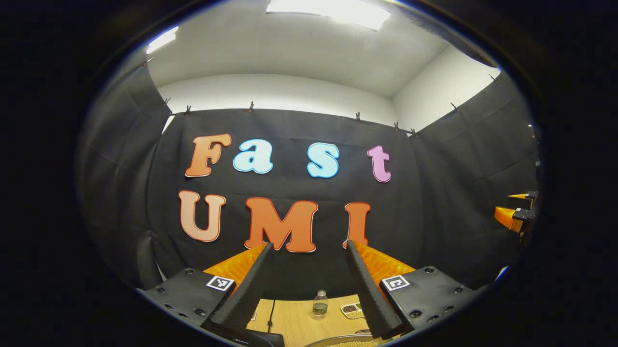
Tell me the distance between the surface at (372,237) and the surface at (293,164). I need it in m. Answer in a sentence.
The surface at (372,237) and the surface at (293,164) are 0.556 m apart.
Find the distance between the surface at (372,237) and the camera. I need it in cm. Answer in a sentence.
In this image, the depth of the surface at (372,237) is roughly 63.5 cm.
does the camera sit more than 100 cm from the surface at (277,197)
no
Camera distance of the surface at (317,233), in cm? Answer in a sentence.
The camera is separated from the surface at (317,233) by 61.1 cm.
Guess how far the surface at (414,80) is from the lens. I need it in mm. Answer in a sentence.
In this image, the depth of the surface at (414,80) is roughly 1412 mm.
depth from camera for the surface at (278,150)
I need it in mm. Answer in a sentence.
The estimated depth of the surface at (278,150) from the camera is 719 mm.
